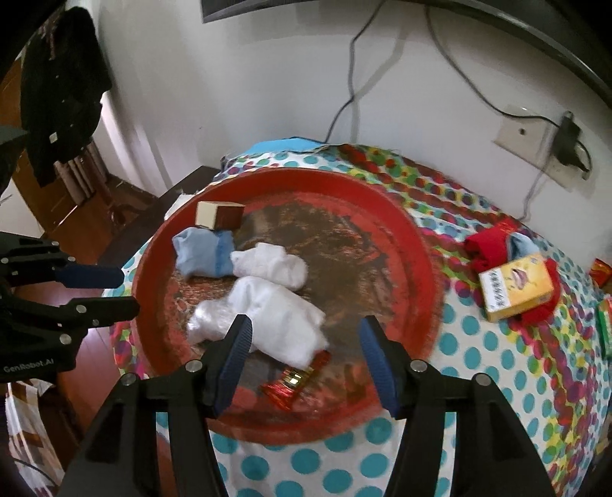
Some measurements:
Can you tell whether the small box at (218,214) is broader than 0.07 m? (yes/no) no
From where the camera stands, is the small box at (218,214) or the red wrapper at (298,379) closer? red wrapper
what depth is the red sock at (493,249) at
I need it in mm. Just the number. 224
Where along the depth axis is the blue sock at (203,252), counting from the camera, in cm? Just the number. 23.6
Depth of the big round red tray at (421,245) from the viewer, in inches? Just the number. 9.2
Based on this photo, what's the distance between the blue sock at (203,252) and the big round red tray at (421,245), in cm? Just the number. 23.5
